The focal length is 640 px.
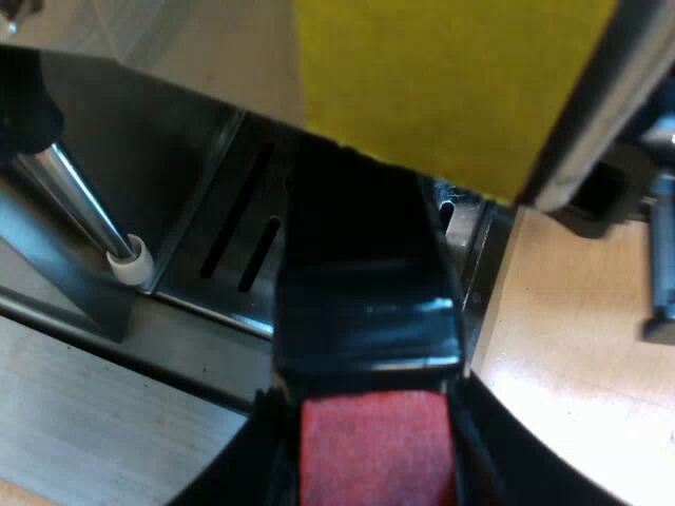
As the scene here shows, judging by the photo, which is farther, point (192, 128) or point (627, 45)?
point (192, 128)

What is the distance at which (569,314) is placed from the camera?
306 mm

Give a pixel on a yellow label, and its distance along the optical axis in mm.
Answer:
(443, 84), 62 mm

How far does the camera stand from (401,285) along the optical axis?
0.289 ft

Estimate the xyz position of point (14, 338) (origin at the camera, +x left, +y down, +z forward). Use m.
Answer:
(0.123, 0.026, 0.239)

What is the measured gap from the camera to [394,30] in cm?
5.9

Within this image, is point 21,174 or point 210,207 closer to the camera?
point 21,174

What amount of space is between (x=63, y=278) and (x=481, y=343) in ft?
0.594

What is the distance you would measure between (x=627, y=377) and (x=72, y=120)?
0.830 ft

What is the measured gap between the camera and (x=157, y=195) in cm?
23.1

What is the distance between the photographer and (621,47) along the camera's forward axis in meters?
0.052

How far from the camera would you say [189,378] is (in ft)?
0.777

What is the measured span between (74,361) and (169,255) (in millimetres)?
51

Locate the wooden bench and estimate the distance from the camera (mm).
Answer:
[571, 336], 301 mm

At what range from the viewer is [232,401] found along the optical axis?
23.5 cm

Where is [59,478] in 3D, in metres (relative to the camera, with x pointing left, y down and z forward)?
(0.098, 0.072, 0.221)

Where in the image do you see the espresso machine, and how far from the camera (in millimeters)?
[138,136], 203 millimeters

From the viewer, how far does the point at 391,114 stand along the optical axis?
68mm

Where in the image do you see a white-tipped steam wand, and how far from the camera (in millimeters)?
(79, 206), 173 millimeters

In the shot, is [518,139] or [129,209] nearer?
[518,139]

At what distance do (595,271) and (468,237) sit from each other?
0.093m
